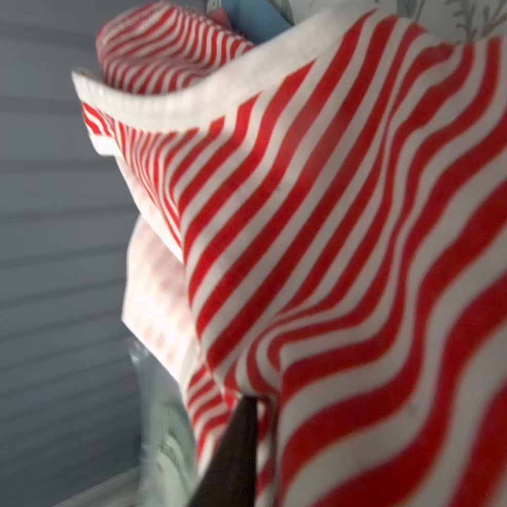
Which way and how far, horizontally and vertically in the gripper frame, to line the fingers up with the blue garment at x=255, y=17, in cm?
left by 2.2, up by 9.4
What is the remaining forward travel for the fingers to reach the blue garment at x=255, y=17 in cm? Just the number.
16.1
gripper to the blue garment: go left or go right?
left
